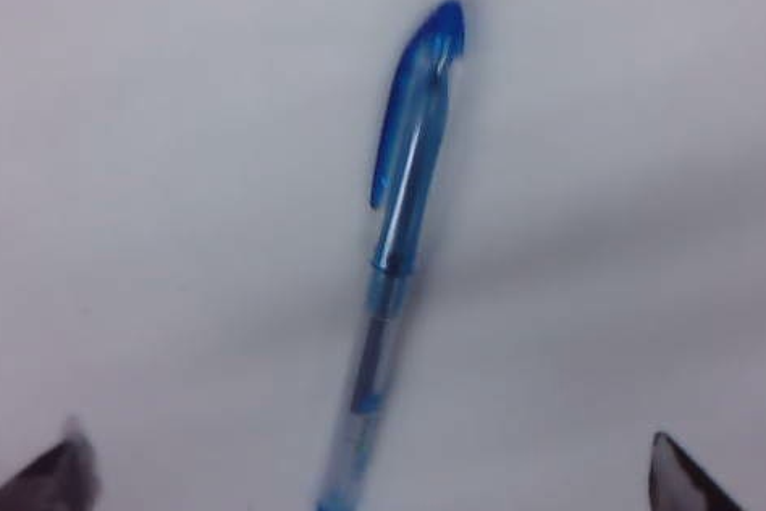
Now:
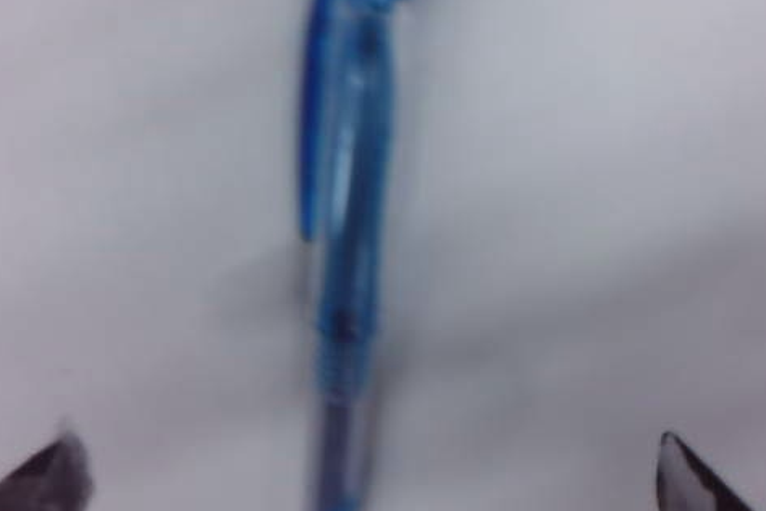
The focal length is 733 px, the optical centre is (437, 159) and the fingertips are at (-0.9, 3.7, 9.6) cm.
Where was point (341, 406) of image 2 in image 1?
[381, 320]
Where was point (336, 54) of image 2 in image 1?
[413, 86]
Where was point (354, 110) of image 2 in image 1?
[421, 122]
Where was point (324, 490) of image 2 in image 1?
[358, 388]
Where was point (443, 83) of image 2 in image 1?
[480, 112]
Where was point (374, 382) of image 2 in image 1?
[410, 299]
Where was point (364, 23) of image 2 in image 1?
[434, 69]
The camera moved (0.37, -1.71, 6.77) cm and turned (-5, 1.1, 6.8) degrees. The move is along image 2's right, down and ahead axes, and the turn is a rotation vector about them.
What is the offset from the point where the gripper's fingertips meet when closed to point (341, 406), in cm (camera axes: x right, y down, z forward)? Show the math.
Same point in image 1: (381, 320)
Lens distortion: small
Without the rotation = (381, 320) rotated by (5, -1.1, -6.8) degrees = (383, 261)
Disparity in y = 261 - 406 = -145 px
Pixels from centre = 261 - 159 = 102 px
Depth = (focal length · move down - pixels from centre · move ahead) / disparity = (733 · (-1.71) - 102 · 6.77) / (-145) = (-1253.43 - 690.54) / (-145) = -1943.97 / (-145) = 13.4 cm
Right of the camera = (x - centre x) · depth / focal length = (341 - 437) · 13.4 / 733 = -1.8 cm
Down from the camera = (y - centre y) · depth / focal length = (406 - 159) · 13.4 / 733 = 4.5 cm
Offset = (right, down, depth) - fingertips = (-1.8, 4.5, 13.4) - (-0.9, 3.7, 9.6) = (-0.9, 0.8, 3.8) cm
If I closed now, would that point be between the fingertips? no
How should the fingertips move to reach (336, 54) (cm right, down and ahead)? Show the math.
Same point in image 1: (413, 86)
Lens distortion: small
Without the rotation = (413, 86) rotated by (5, -1.1, -6.8) degrees = (386, 25)
Disparity in x = 386 - 336 = 50 px
Pixels from centre = 386 - 437 = -51 px
Depth = (focal length · move right - pixels from centre · move ahead) / disparity = (733 · 0.37 - (-51) · 6.77) / 50 = (271.21 - (-345.27)) / 50 = 616.48 / 50 = 12.3 cm
Right of the camera = (x - centre x) · depth / focal length = (336 - 437) · 12.3 / 733 = -1.7 cm
Down from the camera = (y - centre y) · depth / focal length = (54 - 159) · 12.3 / 733 = -1.8 cm
Offset = (right, down, depth) - fingertips = (-1.7, -1.8, 12.3) - (-0.9, 3.7, 9.6) = (-0.8, -5.5, 2.7) cm
If I closed now, would that point be between the fingertips? no
